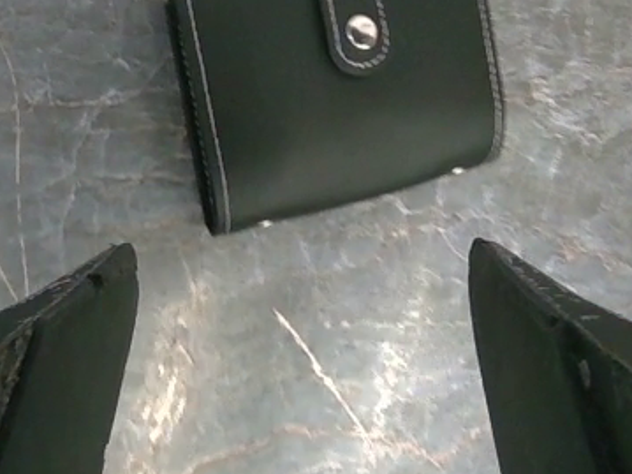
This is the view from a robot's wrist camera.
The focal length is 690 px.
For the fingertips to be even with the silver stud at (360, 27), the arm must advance 8.5 cm.
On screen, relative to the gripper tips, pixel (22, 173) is higher.
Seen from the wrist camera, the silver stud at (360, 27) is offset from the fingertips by 1.7 cm to the right.
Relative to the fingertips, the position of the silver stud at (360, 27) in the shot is higher.
